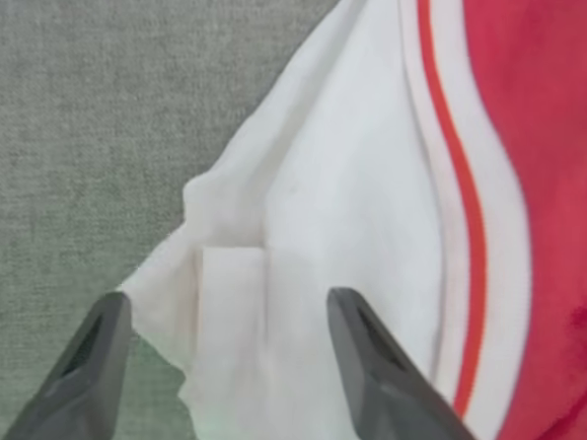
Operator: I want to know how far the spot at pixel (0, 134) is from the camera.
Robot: About 125 millimetres.
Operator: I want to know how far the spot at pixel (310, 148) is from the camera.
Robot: About 123 millimetres.
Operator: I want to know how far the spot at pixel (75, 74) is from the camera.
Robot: About 130 millimetres.
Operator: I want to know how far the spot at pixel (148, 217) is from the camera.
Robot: About 129 millimetres.
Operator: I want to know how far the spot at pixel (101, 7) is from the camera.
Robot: About 134 millimetres.
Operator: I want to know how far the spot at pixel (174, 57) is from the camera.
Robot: About 135 millimetres.
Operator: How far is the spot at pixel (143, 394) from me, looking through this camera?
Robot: About 128 millimetres.
